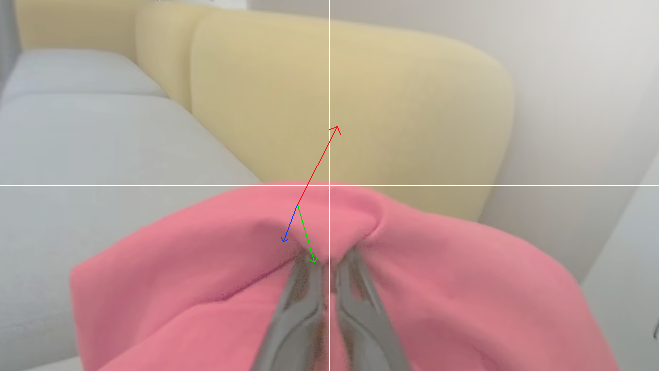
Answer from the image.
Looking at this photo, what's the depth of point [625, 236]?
75.8 cm

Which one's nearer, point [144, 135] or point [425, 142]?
point [425, 142]

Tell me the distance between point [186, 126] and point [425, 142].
76.5 cm

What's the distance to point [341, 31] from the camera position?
70.0 cm

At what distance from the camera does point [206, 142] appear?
95.7 cm

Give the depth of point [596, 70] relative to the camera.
58.2 cm

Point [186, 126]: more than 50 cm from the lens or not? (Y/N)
Y

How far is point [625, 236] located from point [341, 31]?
73.8 cm

